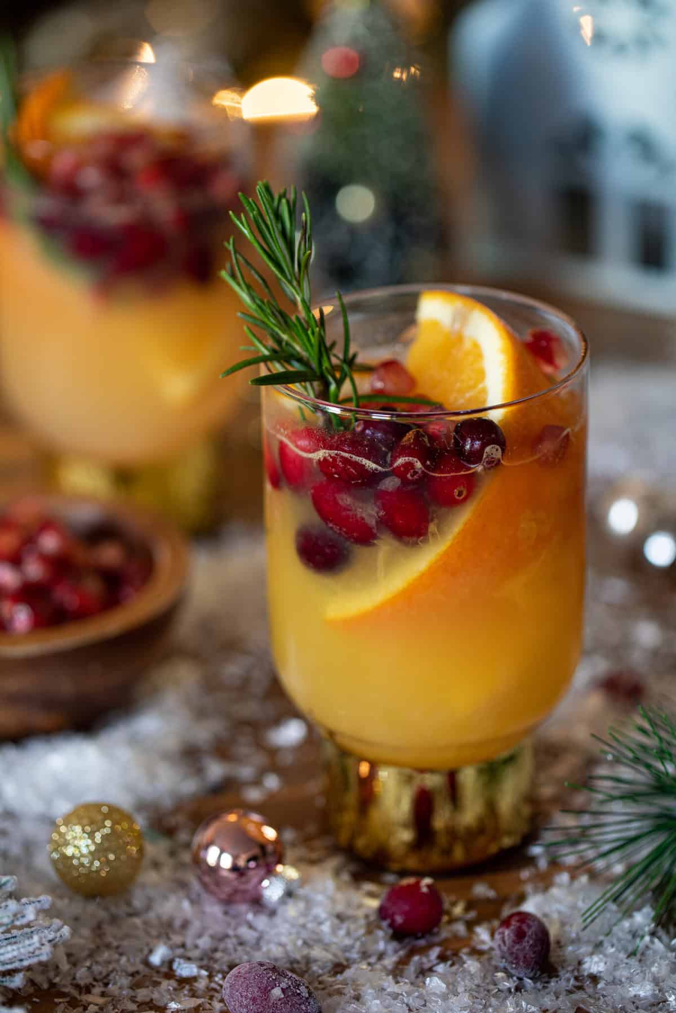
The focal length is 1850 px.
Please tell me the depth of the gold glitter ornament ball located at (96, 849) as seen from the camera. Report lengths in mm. 459 millimeters
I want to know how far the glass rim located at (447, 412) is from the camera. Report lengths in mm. 416 millimeters
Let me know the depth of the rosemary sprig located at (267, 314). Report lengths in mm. 446 millimeters
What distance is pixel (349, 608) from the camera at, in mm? 440 millimeters
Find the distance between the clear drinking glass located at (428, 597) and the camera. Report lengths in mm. 431 millimeters
